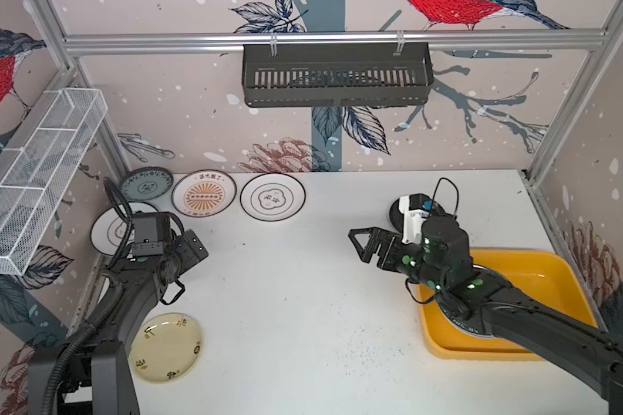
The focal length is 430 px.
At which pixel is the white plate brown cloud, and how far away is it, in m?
(266, 198), 1.165 m
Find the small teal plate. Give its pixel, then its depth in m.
(144, 183), 1.208 m
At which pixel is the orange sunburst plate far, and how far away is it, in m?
(199, 193), 1.185 m
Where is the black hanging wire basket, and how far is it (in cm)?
(276, 74), 95.2 cm
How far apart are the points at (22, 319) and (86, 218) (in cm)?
33.9
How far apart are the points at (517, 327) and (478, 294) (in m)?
0.075
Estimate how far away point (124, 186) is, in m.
1.197
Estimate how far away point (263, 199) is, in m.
1.167
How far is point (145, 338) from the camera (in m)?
0.917
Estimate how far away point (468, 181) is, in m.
1.225
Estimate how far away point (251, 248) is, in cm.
108.6
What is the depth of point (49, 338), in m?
0.913
